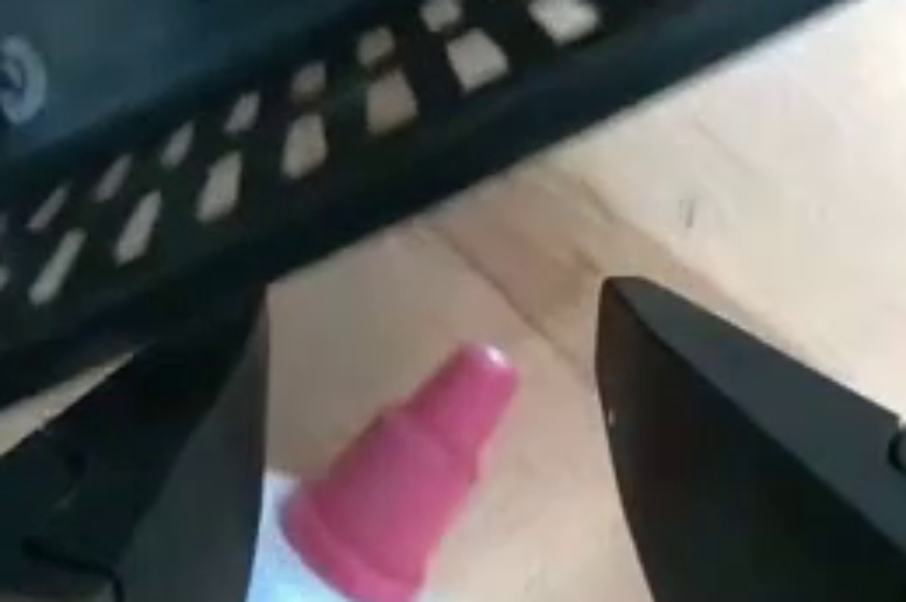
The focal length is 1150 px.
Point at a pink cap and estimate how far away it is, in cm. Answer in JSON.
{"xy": [400, 481], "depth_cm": 11.8}
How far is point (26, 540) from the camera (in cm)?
6.0
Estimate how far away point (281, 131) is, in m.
0.097
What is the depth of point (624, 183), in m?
0.125
